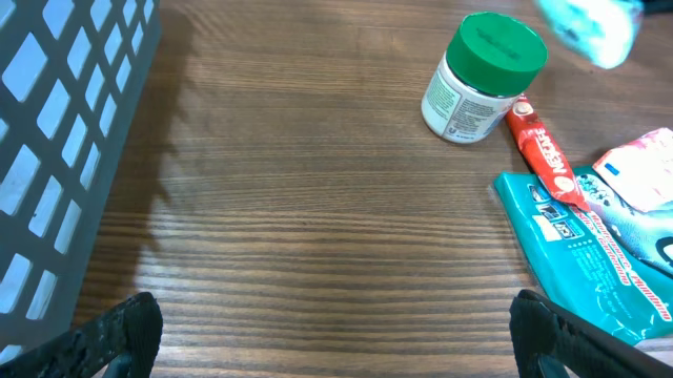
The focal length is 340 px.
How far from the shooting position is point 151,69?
0.293 meters

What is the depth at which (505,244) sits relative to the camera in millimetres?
255

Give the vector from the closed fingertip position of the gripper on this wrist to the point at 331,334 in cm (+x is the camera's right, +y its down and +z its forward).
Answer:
(-0.3, 5.5, 11.3)

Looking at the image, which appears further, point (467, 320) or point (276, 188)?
point (276, 188)

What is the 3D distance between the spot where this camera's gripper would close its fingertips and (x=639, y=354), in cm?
6.5

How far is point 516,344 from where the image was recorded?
0.295ft

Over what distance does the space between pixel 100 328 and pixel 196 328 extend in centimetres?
14.1

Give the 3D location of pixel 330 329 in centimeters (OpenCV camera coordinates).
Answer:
(-0.5, 8.6, 20.9)

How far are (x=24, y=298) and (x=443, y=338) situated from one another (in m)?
0.222

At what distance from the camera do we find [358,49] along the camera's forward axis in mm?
342

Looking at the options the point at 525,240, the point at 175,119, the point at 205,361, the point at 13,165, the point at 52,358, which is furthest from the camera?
the point at 175,119

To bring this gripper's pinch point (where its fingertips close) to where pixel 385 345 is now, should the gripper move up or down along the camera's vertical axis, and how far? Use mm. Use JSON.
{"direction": "down", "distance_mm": 63}

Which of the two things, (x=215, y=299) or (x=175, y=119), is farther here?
(x=175, y=119)

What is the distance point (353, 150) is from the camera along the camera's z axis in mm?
279

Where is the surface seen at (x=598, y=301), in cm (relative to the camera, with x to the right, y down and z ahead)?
(17.0, 7.4, 22.1)

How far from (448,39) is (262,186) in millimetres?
268

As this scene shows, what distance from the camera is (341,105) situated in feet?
0.991

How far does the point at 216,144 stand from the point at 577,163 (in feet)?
1.032

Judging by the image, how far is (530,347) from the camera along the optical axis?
83 mm

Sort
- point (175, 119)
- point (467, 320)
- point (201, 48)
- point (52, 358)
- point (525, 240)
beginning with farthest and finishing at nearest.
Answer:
point (201, 48), point (175, 119), point (525, 240), point (467, 320), point (52, 358)

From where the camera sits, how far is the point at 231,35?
1.079ft

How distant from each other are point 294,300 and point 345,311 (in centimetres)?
3.3

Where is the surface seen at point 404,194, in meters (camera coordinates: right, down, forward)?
(0.051, 0.004, 0.265)

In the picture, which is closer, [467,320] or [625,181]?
[467,320]

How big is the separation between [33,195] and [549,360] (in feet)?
0.670

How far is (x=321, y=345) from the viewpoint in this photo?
0.669 feet

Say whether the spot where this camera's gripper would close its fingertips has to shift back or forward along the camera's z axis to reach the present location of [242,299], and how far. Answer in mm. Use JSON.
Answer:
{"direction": "forward", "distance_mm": 116}
